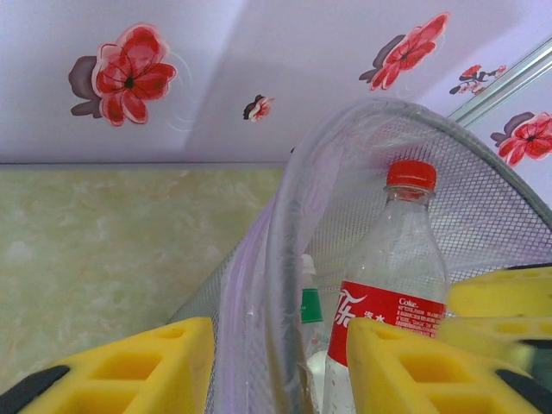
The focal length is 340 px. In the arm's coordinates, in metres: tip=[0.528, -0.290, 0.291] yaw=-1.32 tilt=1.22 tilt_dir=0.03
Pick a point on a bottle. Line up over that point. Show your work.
Bottle: pixel (395, 284)
Going straight down, the gripper lands at: (279, 312)
Offset right in the picture ≈ 0.099 m
Offset up in the picture ≈ 0.048 m
Picture right, in the arm's axes = (cos(yaw), sin(yaw)) = (cos(-1.32), sin(-1.32)) = (0.248, -0.969)
Picture up, in the arm's axes = (-sin(yaw), cos(yaw)) = (0.969, 0.248)
Move = offset right · picture right + offset up · picture up = 0.099 · (0.248, -0.969) + 0.048 · (0.969, 0.248) = (0.071, -0.084) m
Target = tip + move = (0.528, -0.290) + (0.071, -0.084) = (0.599, -0.374) m
Length of the move = √(0.071² + (-0.084)²) = 0.110 m
Lined up already (within 0.02 m)? 0.110 ≥ 0.02, so no
